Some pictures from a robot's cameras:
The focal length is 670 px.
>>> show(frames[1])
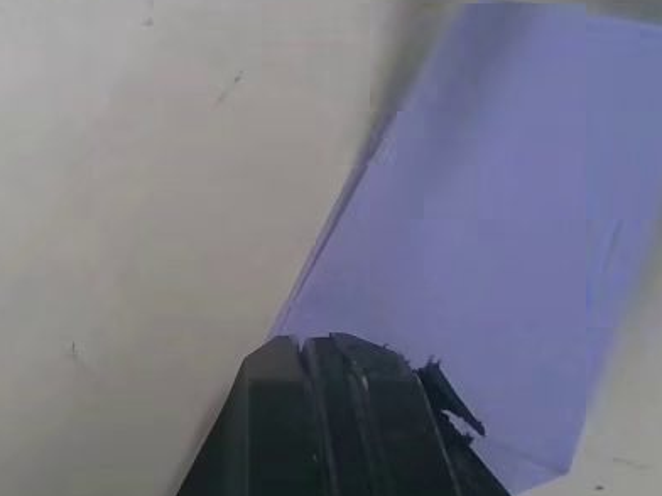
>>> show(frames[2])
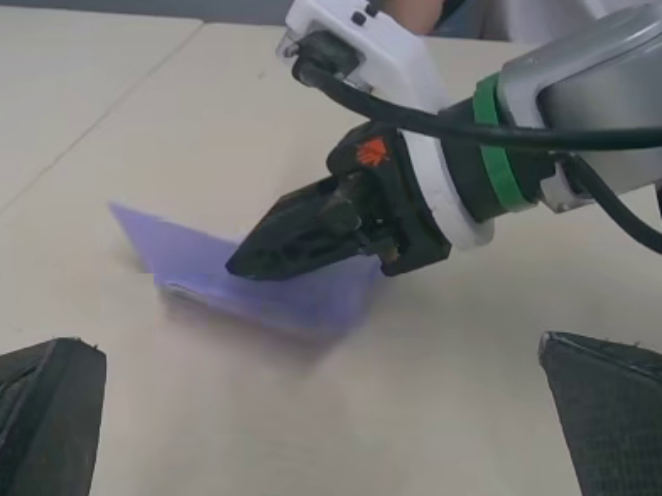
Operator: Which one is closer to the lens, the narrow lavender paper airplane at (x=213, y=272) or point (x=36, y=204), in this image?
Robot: The narrow lavender paper airplane at (x=213, y=272).
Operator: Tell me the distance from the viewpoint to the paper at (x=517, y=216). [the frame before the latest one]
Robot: Roughly 4.4 inches.
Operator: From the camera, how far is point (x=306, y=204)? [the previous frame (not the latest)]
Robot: Roughly 4.8 inches.
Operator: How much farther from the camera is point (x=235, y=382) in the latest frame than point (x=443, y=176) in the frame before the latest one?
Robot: 6.8 inches.
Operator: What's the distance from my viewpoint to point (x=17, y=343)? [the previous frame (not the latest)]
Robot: Roughly 4.0 inches.
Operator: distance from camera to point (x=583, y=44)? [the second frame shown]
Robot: Roughly 9.4 inches.
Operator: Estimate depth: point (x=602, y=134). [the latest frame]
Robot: Roughly 8.4 inches.
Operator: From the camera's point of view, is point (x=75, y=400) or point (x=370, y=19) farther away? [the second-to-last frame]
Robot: Point (x=370, y=19).
